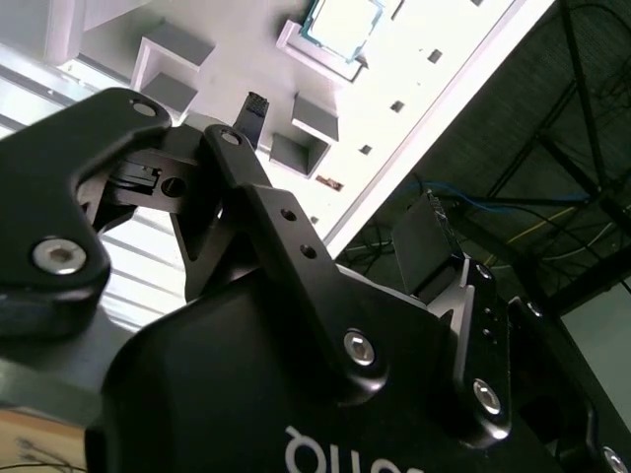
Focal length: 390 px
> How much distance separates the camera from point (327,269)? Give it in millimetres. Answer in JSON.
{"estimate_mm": 83}
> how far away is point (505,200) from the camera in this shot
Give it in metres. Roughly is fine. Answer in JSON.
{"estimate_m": 1.13}
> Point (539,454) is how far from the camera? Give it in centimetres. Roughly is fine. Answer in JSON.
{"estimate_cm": 8}
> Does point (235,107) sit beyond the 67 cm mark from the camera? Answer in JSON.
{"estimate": false}
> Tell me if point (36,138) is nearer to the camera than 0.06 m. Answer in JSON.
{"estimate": false}
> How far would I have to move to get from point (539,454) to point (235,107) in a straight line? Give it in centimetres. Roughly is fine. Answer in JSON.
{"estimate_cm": 26}
